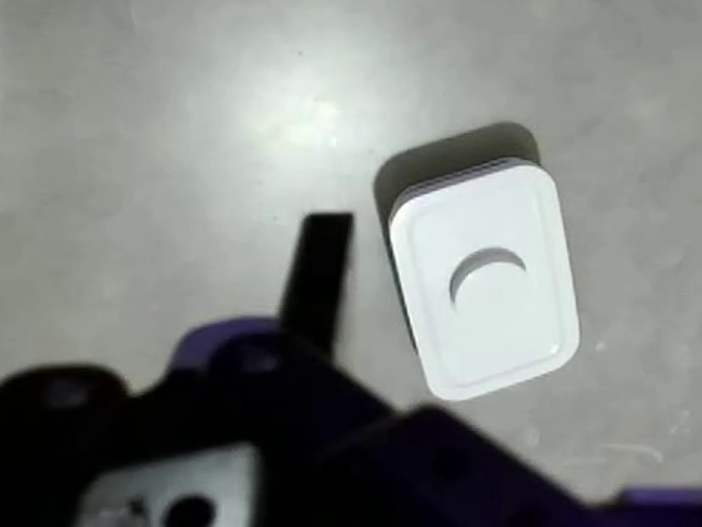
Prompt: Tell me if the white lid at (477,234) is wider than 5 inches.
A: Yes
B: No
Response: B

